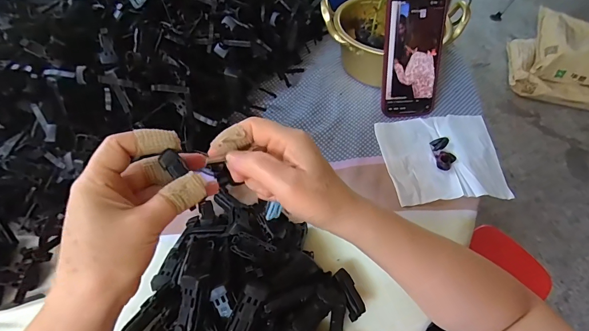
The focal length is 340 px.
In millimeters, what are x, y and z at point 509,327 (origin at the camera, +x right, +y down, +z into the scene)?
(194, 145, 278)

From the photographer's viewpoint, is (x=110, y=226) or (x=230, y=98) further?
(x=230, y=98)

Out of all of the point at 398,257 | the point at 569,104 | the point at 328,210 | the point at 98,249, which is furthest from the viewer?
the point at 569,104

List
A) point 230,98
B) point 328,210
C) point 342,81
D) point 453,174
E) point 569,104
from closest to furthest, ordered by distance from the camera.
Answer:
point 328,210
point 453,174
point 230,98
point 342,81
point 569,104

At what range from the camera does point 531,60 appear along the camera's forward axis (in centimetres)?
175.8

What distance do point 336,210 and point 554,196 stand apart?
152.2 centimetres

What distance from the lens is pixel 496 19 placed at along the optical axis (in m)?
2.371

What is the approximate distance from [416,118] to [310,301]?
0.302 meters

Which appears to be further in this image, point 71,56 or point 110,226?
point 71,56

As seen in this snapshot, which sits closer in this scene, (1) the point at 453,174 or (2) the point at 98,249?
(2) the point at 98,249

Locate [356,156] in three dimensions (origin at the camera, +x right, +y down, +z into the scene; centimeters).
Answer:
(8.3, -1.1, 44.2)

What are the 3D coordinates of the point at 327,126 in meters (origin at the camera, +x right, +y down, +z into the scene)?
(0.050, -0.054, 0.482)

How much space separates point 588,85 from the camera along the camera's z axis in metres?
1.716

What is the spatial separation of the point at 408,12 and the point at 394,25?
0.022 meters

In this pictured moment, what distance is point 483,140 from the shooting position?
1.480ft

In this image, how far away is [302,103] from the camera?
0.508 meters

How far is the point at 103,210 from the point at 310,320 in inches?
6.86

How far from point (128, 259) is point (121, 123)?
0.909ft

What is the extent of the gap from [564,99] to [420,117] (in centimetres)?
162.6

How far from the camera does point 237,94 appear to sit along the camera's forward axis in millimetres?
461

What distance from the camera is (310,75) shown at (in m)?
0.549

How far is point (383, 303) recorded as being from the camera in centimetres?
32.3

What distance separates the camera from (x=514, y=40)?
6.562 ft
